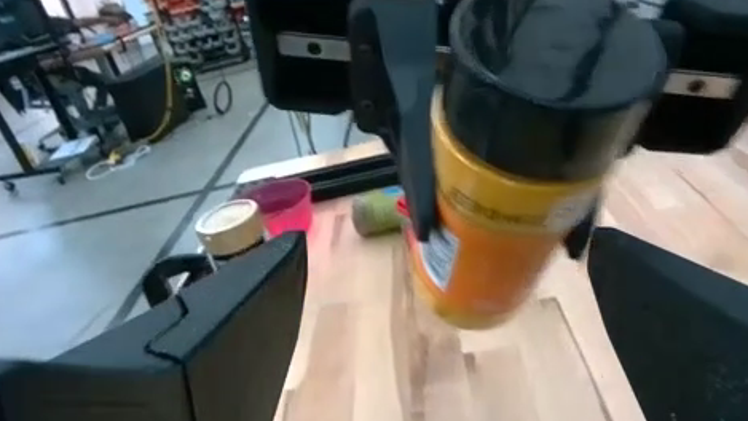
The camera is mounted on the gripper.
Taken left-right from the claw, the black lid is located 2.0 centimetres to the right.
